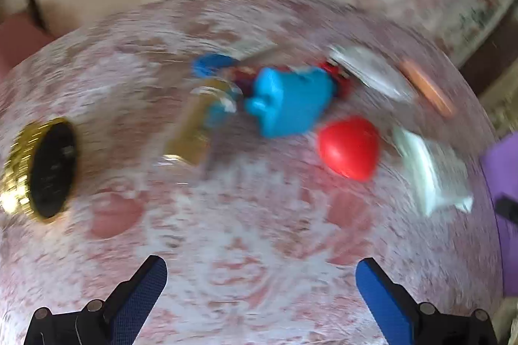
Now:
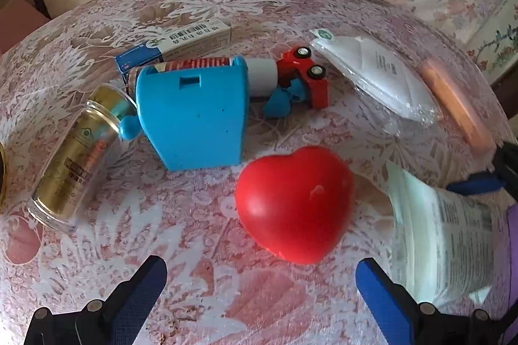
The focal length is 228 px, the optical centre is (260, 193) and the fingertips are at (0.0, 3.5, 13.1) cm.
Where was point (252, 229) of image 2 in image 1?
[332, 165]
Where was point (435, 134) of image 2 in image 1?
[415, 109]
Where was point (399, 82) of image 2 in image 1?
[389, 78]
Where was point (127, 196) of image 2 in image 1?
[234, 157]
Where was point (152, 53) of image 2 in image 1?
[231, 59]
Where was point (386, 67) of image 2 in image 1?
[379, 69]
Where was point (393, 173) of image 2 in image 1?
[396, 131]
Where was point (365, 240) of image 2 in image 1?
[387, 170]
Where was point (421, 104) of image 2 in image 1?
[404, 90]
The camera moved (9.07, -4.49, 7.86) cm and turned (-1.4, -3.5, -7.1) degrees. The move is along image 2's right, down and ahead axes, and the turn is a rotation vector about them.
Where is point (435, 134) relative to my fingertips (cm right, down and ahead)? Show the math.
Same point in image 1: (415, 109)
Lens distortion: too large to triangulate
Estimated depth ≈ 19.1 cm
Right of the camera ≈ 19.4 cm
Down from the camera ≈ -6.5 cm
From the fingertips = (right, down, depth) − fingertips = (19.4, -6.5, 19.1) − (0.0, 3.5, 13.1) = (19.4, -10.0, 6.0) cm
Between the fingers? no
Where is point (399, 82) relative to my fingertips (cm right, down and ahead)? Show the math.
Same point in image 1: (389, 78)
Lens distortion: too large to triangulate
Estimated depth ≈ 16.2 cm
Right of the camera ≈ 12.7 cm
Down from the camera ≈ -10.1 cm
From the fingertips = (right, down, depth) − fingertips = (12.7, -10.1, 16.2) − (0.0, 3.5, 13.1) = (12.7, -13.6, 3.1) cm
Between the fingers? no
